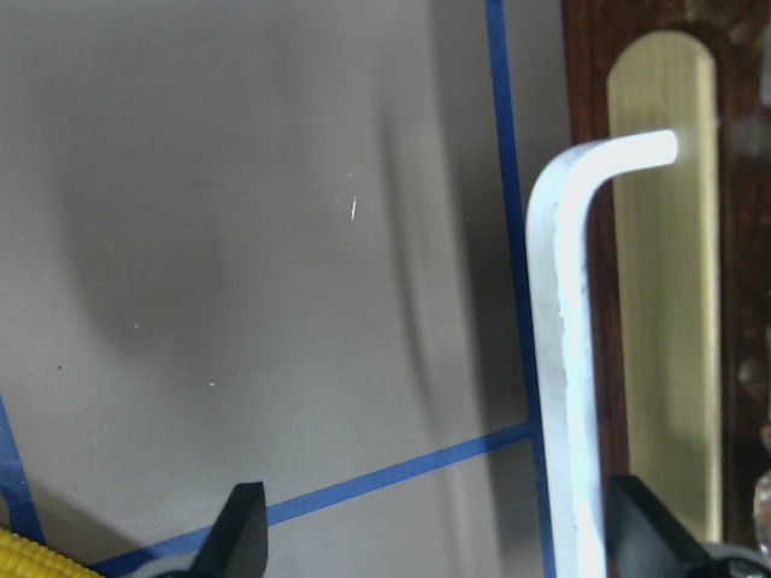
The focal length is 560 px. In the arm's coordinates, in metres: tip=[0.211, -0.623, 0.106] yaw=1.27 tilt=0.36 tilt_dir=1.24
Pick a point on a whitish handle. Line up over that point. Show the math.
Whitish handle: pixel (561, 348)
Spot straight below the gripper: (331, 386)
Gap right in the image ≈ 0.017 m
Gap up in the image ≈ 0.048 m
Image right, in the arm's axes = (cos(yaw), sin(yaw)) = (cos(1.27), sin(1.27)) = (0.296, 0.955)
Image up, in the arm's axes = (-sin(yaw), cos(yaw)) = (-0.955, 0.296)
Move = gap right × image right + gap up × image up = 0.017 × (0.296, 0.955) + 0.048 × (-0.955, 0.296) = (-0.041, 0.030) m
New position = tip + move = (0.211, -0.623) + (-0.041, 0.030) = (0.170, -0.593) m
Length of the move = √((-0.041)² + 0.030²) = 0.051 m
Lined up before moving (within 0.02 m)? 0.051 ≥ 0.02, so no
